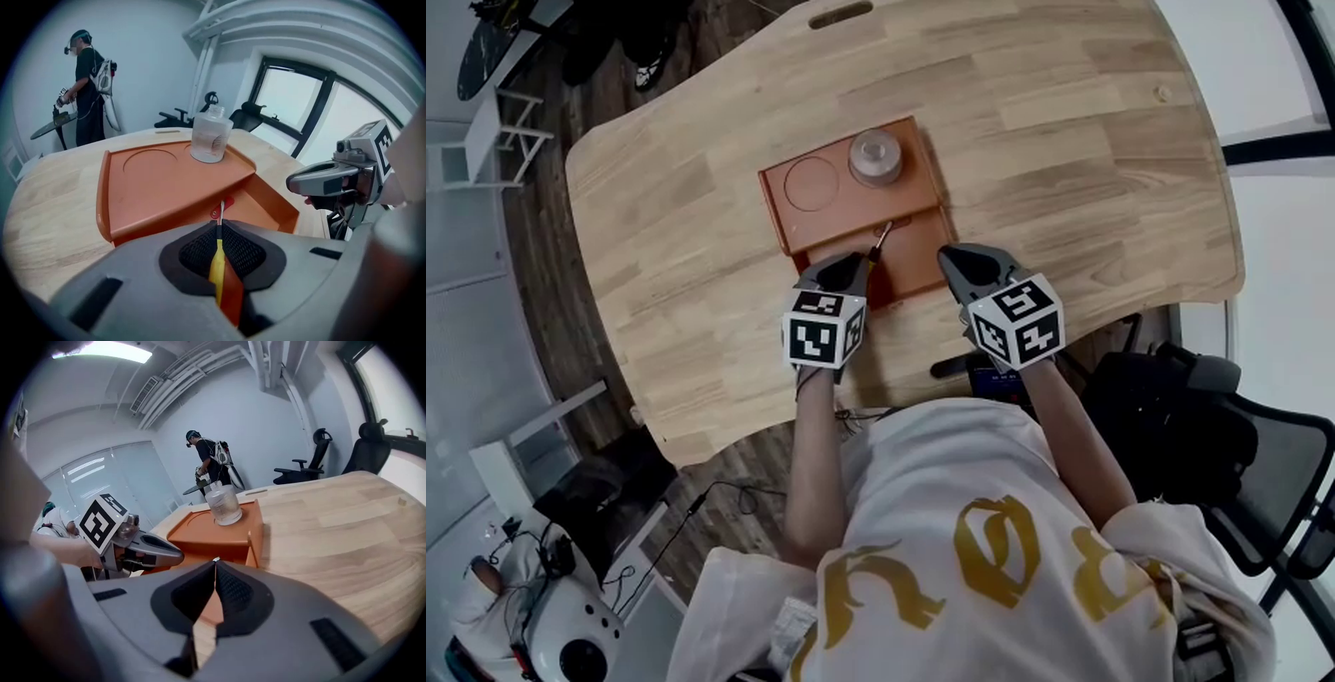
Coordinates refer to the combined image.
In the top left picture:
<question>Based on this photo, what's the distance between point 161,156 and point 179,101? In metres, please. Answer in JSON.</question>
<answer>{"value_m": 2.005}</answer>
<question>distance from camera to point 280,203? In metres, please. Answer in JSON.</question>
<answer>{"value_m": 0.169}</answer>
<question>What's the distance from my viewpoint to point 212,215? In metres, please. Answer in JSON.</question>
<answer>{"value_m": 0.161}</answer>
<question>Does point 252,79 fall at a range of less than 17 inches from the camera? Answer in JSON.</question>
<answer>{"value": false}</answer>
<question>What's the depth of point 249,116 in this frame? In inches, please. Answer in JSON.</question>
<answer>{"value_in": 39.8}</answer>
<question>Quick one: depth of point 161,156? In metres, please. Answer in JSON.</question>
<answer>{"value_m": 0.153}</answer>
